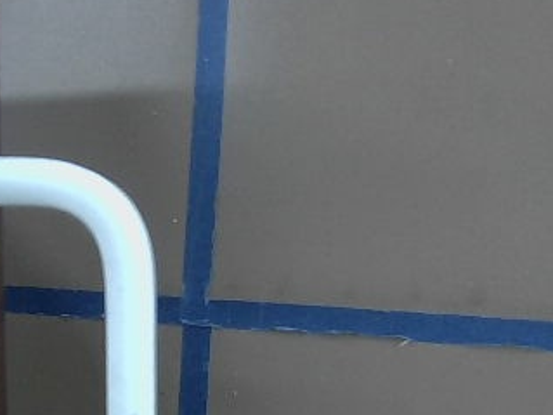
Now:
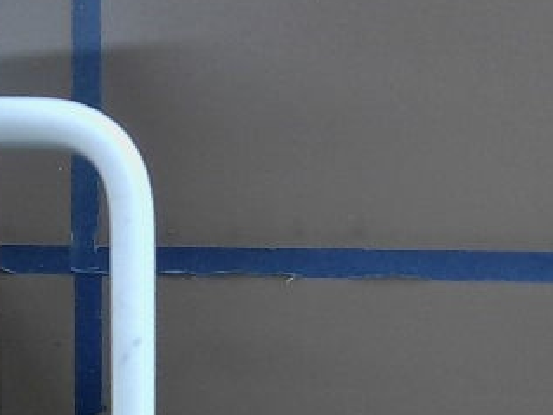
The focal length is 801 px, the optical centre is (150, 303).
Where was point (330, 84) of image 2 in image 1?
[455, 150]
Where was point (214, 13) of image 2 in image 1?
[340, 73]
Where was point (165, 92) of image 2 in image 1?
[286, 150]
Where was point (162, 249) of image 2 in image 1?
[272, 305]
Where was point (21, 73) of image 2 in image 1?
[140, 123]
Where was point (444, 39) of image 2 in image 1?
out of view
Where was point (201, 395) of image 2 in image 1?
out of view
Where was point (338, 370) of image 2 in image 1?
out of view
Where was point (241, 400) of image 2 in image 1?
out of view
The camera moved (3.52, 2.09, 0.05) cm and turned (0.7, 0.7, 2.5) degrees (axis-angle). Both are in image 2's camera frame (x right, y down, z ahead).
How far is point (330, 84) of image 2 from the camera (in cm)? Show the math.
Same point in image 1: (455, 150)
Lens distortion: small
Corrected for the turn = (455, 150) rotated by (-0.7, -0.7, -2.5) degrees = (436, 148)
Shift in x = 436 - 330 = 106 px
Pixels from centre = 436 - 150 = 286 px
Depth = (focal length * move right - pixels from centre * move ahead) / shift = (801 * 3.52 - 286 * 0.05) / 106 = (2819.52 - 14.3) / 106 = 2805.22 / 106 = 26.5 cm
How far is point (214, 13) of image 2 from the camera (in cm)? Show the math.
Same point in image 1: (340, 73)
Lens distortion: small
Corrected for the turn = (340, 73) rotated by (-0.7, -0.7, -2.5) degrees = (319, 76)
Shift in x = 319 - 214 = 105 px
Pixels from centre = 319 - 150 = 169 px
Depth = (focal length * move right - pixels from centre * move ahead) / shift = (801 * 3.52 - 169 * 0.05) / 105 = (2819.52 - 8.45) / 105 = 2811.07 / 105 = 26.8 cm
